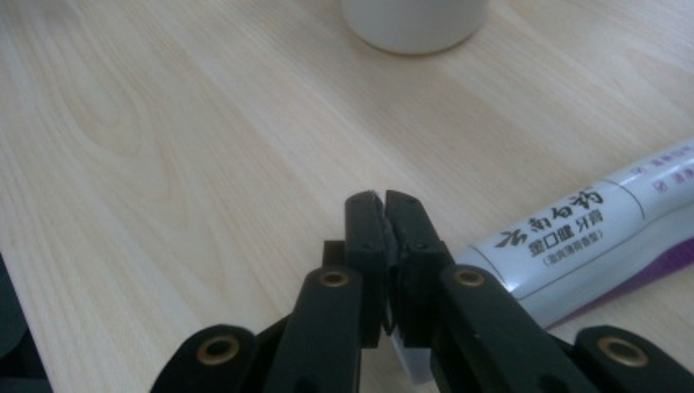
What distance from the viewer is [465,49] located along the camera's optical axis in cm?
16.4

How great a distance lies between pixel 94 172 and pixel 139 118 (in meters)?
0.03

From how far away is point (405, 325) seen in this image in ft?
0.25

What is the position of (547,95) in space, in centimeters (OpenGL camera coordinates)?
(8.5, 4.3, -15.0)

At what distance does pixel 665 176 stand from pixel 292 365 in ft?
0.34

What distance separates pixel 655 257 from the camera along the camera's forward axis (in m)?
0.11

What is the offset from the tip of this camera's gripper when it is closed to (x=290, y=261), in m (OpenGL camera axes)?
(-0.029, -0.017, -0.018)

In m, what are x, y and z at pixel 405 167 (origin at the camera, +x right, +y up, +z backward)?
(0.023, 0.011, -0.142)

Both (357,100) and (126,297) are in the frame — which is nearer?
(126,297)

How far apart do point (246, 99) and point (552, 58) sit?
5.48 inches

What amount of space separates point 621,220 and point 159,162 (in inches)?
6.76

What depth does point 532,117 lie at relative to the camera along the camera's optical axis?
5.74 inches

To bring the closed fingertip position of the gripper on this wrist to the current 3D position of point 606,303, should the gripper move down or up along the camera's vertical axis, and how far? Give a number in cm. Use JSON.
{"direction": "down", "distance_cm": 2.7}

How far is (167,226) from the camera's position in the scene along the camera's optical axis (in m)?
0.14

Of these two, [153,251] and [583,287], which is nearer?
[583,287]

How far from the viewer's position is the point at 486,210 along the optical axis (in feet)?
0.43

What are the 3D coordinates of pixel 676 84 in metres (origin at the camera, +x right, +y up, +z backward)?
(0.137, 0.046, -0.146)

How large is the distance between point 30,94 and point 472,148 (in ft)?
0.71

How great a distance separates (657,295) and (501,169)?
0.207 ft

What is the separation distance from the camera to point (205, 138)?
157 mm

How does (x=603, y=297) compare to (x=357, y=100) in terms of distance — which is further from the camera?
(x=357, y=100)

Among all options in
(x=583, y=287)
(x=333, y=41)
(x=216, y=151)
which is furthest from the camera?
(x=333, y=41)

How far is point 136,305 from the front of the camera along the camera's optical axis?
12.9 centimetres

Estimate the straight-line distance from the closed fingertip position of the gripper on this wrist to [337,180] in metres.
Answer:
0.04

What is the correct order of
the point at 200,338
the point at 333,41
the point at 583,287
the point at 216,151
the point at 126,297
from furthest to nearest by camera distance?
the point at 333,41
the point at 216,151
the point at 126,297
the point at 583,287
the point at 200,338

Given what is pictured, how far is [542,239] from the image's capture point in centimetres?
10.5

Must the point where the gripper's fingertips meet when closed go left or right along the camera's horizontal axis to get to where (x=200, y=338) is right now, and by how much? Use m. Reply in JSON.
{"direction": "left", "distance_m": 0.032}
